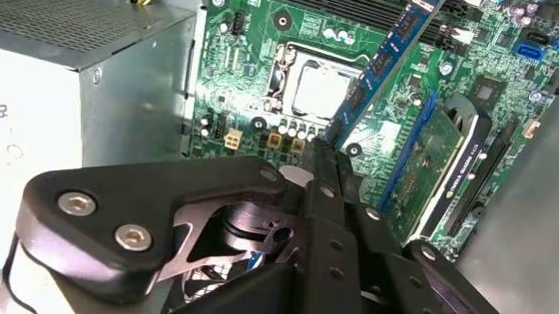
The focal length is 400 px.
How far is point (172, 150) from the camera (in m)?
0.30
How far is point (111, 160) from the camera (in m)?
0.19
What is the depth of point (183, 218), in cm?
9.3
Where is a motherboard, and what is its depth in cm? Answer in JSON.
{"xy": [298, 24], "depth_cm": 25.9}
